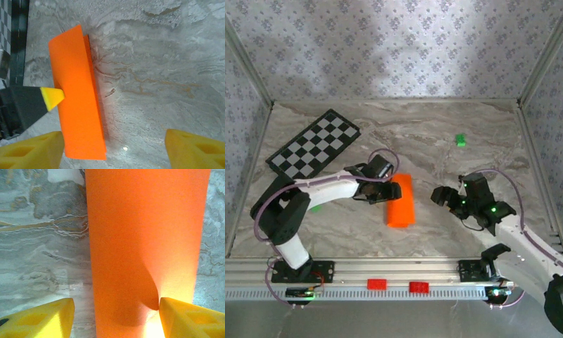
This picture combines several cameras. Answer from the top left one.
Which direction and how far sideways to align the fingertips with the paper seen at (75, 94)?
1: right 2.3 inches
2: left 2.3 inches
2
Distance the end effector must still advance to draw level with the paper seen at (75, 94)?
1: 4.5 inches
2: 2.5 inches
1
